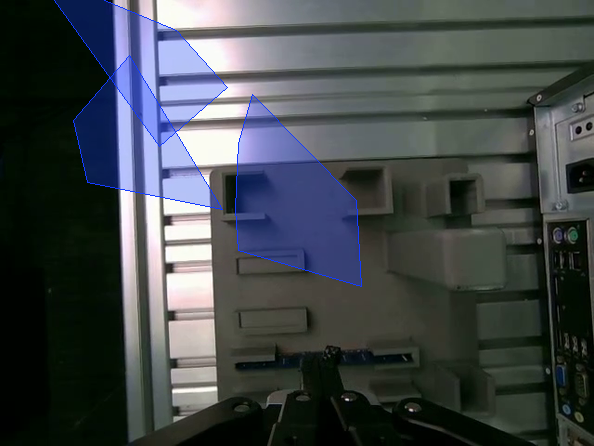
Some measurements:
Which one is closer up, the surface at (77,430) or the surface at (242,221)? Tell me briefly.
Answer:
Pretty sure it's the surface at (242,221).
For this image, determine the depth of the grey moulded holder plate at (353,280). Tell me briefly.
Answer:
It's roughly 30.2 cm from the lens.
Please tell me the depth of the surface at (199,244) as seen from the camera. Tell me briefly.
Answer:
Its depth is about 30.8 cm.
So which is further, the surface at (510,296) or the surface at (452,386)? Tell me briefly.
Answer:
Farther: the surface at (510,296)
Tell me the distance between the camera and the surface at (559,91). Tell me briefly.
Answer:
27.9 cm from the camera.
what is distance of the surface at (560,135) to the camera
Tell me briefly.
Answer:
The camera is 29.9 cm from the surface at (560,135).
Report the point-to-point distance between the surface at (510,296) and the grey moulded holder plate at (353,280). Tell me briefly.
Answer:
My estimate is 14.0 cm.
